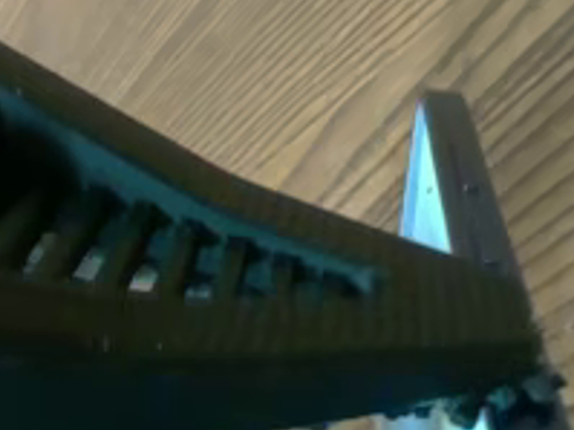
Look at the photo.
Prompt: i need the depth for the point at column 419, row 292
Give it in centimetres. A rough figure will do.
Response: That's 9 centimetres.

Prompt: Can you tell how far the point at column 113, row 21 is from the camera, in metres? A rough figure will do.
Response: It's about 0.50 metres away.

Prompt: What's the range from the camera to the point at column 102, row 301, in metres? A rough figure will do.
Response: Estimated at 0.08 metres.

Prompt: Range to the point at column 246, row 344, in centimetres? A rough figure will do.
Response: It's 8 centimetres away.

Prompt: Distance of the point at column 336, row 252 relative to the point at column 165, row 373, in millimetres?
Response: Around 25 millimetres, point to point.

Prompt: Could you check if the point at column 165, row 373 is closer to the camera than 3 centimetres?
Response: no

